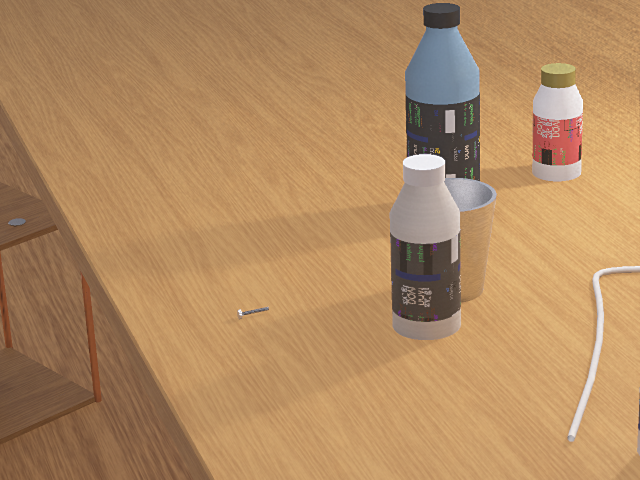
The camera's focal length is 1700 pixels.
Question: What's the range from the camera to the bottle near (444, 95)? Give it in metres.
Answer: 1.38

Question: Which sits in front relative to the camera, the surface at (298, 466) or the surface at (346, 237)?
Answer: surface at (298, 466)

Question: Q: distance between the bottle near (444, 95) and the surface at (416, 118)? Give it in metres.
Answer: 0.03

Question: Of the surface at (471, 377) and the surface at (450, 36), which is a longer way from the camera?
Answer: surface at (450, 36)

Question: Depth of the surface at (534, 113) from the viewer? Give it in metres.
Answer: 1.50

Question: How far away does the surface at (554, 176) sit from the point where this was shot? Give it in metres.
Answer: 1.50

